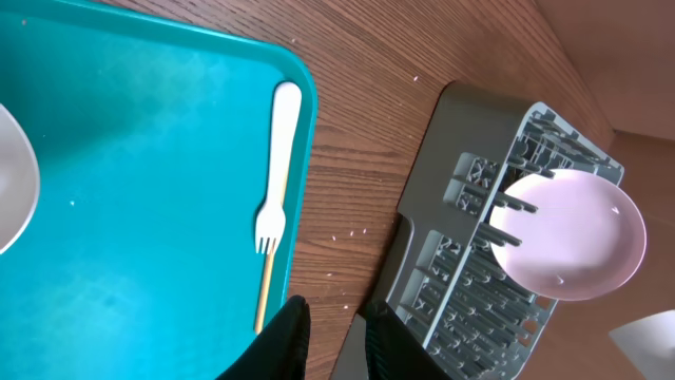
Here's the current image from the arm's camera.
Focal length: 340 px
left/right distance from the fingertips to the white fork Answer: Estimate: 0.061 m left.
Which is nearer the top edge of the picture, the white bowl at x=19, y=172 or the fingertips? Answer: The white bowl at x=19, y=172 is nearer the top of the picture than the fingertips.
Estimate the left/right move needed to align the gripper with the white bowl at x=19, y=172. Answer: About 0.164 m left.
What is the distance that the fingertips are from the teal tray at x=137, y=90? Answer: roughly 0.206 m
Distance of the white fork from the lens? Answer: The depth is 0.307 m.
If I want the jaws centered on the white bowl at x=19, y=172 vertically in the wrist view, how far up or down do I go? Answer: Approximately 0.004 m up.
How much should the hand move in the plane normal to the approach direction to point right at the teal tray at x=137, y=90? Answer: It's 0.130 m left and 0.034 m up.
